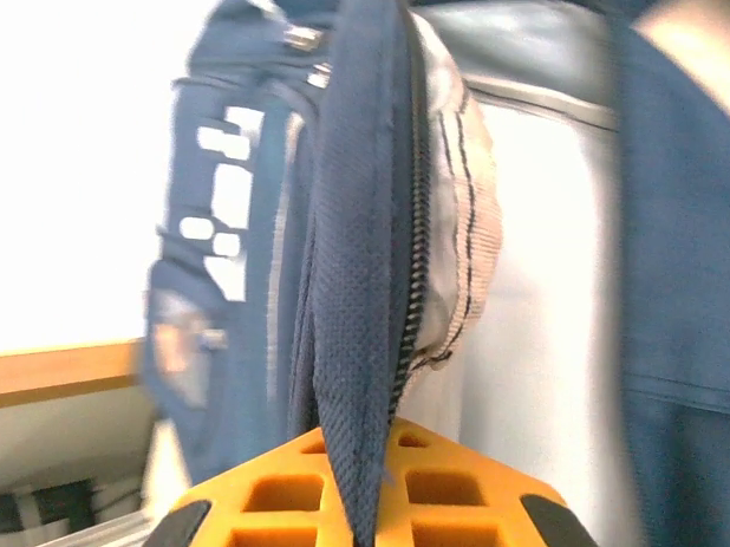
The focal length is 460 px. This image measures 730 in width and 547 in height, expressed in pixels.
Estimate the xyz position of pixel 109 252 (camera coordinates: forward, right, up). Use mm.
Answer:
(470, -265, 22)

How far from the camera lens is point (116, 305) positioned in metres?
0.506

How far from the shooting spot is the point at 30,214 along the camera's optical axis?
0.404 meters

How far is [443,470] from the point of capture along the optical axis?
7.2cm

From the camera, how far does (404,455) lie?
74mm

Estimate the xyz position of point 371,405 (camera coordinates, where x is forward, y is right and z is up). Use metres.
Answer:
(0.063, 0.001, -0.018)

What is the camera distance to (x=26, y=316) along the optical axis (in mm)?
445

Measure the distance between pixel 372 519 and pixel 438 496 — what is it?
18 mm

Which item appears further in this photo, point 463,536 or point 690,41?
point 690,41

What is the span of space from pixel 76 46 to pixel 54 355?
0.309m

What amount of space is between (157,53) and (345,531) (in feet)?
1.518

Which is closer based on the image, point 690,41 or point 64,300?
point 690,41

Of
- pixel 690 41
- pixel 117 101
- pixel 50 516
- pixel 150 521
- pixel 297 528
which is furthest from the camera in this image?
pixel 50 516

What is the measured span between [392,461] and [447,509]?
0.55 inches

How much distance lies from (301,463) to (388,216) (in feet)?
0.135

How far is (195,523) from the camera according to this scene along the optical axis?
5.8 centimetres

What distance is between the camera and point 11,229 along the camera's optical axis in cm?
40.1

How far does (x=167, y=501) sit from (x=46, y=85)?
43.0cm

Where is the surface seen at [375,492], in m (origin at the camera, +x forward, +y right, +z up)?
(0.063, 0.001, -0.030)

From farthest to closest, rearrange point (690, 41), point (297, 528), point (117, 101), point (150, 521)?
point (150, 521) → point (117, 101) → point (690, 41) → point (297, 528)

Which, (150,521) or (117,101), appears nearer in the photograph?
(117,101)

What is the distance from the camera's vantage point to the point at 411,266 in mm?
73

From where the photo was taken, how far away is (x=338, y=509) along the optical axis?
0.197 feet
